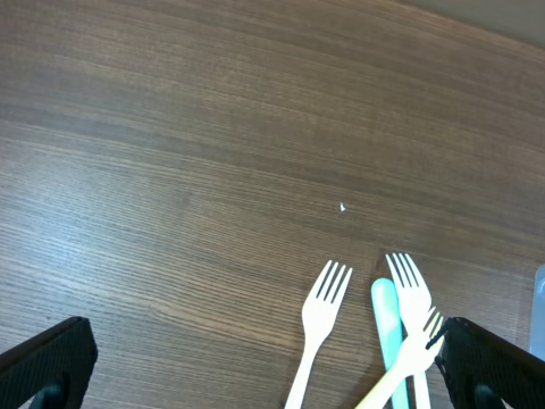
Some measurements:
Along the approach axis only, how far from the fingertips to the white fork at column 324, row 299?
15.9 cm
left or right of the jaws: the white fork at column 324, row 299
right
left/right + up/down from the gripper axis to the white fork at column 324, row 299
4.3 cm right / 12.3 cm down
